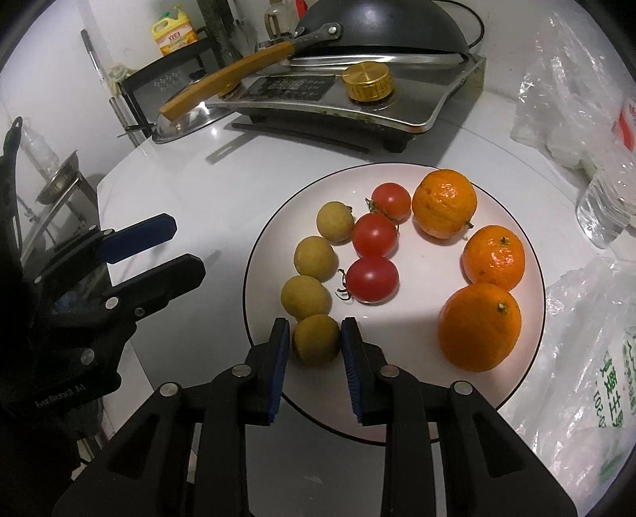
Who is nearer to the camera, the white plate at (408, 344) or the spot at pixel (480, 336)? the spot at pixel (480, 336)
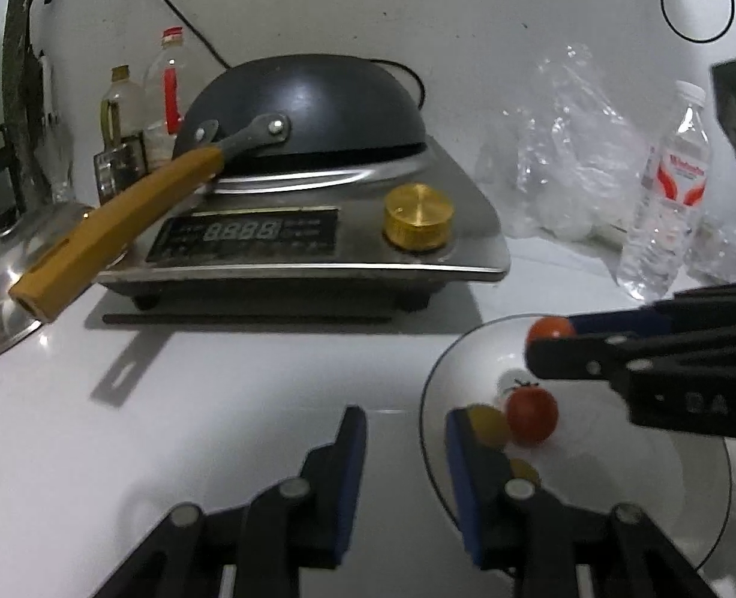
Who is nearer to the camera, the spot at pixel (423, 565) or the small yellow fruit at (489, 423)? the spot at pixel (423, 565)
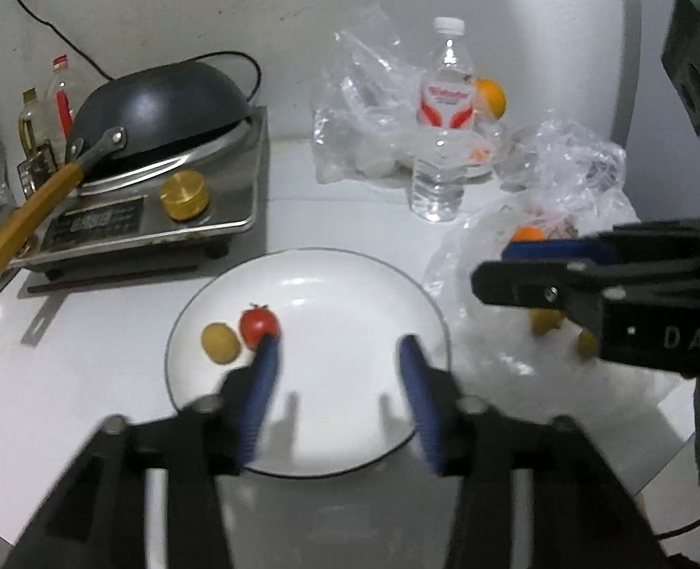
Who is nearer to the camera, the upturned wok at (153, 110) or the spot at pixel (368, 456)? the spot at pixel (368, 456)
